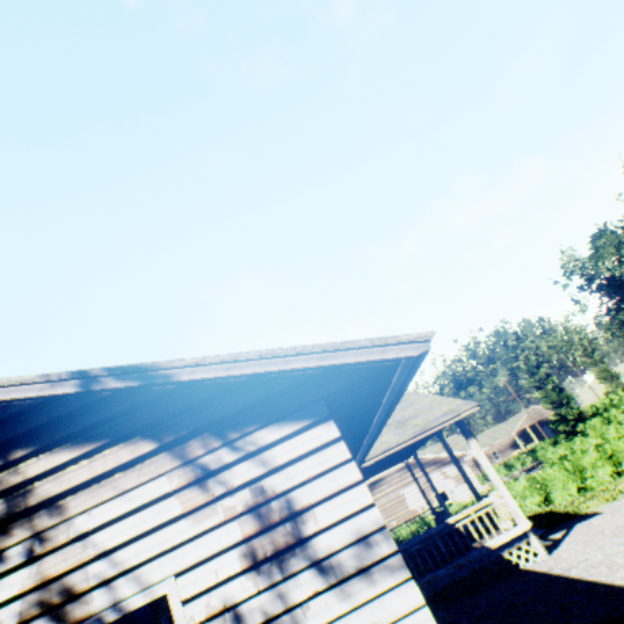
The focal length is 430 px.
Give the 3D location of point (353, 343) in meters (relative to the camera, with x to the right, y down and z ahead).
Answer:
(0.41, 0.34, 4.67)

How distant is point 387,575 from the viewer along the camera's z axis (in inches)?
169

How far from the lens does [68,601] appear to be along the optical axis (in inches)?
164

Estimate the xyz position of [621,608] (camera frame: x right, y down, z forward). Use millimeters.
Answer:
(5079, 4912, 7876)

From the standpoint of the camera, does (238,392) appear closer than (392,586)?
No

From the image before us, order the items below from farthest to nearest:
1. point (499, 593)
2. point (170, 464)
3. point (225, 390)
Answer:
point (499, 593), point (225, 390), point (170, 464)

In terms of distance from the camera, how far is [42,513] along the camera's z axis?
4504 millimetres

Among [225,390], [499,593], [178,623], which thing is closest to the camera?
[178,623]

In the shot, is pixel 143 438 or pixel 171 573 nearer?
pixel 171 573

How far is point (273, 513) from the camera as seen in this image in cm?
451

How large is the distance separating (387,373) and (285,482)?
69.5 inches

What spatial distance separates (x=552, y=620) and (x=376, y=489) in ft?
69.8

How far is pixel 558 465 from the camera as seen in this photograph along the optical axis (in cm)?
2764

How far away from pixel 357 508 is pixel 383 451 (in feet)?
32.1

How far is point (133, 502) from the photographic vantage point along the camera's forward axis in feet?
14.9

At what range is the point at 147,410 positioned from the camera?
4.98 metres

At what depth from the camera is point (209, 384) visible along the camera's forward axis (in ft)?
16.8

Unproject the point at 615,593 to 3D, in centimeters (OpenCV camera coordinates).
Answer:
(546, 513, 863)

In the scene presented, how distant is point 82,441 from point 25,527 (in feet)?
3.15

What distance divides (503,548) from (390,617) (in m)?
11.1

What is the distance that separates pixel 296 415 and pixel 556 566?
1076 centimetres

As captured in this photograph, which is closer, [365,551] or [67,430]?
[365,551]

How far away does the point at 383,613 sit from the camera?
416 cm
